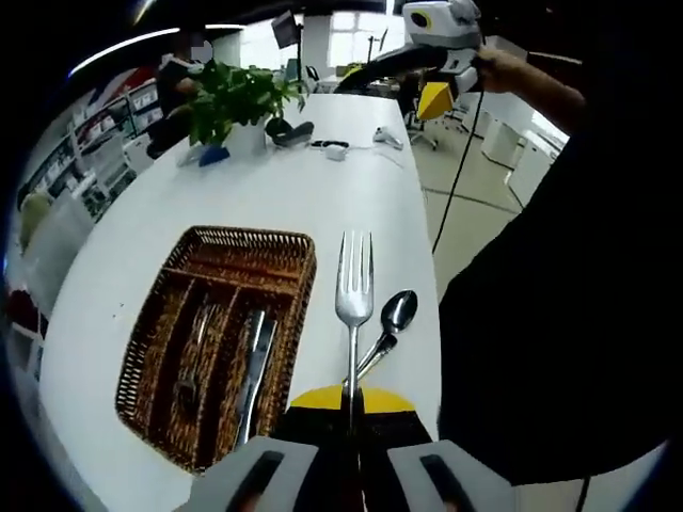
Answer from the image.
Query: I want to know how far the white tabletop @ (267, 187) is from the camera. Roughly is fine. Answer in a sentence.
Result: The z-distance from the camera to the white tabletop @ (267, 187) is 472 millimetres.
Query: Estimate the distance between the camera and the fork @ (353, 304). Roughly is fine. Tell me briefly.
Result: Measured from the camera, the fork @ (353, 304) is 142 millimetres away.
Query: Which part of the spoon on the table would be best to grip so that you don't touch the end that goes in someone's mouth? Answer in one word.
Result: Handle
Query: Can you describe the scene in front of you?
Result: I'm over a white table in what looks like an office or lab, with a brown woven cutlery tray on the left that holds some utensils. A fork is upright in my gripper, and there is a spoon on the table just to the right of it. Farther back are a leafy potted plant and a few small items, and someone on the right is holding a white and yellow device.
